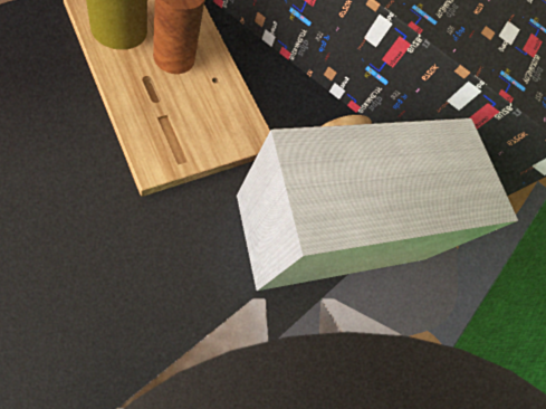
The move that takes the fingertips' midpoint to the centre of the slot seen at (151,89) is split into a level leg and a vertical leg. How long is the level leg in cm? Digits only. 15
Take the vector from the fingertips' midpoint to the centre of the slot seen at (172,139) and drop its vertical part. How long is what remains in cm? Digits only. 11
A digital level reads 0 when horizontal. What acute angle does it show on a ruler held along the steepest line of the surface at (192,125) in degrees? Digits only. 0
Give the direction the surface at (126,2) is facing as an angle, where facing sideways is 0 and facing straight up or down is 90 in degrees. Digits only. 0
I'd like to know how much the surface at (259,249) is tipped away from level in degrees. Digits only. 90
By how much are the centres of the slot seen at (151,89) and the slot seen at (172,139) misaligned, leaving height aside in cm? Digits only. 4
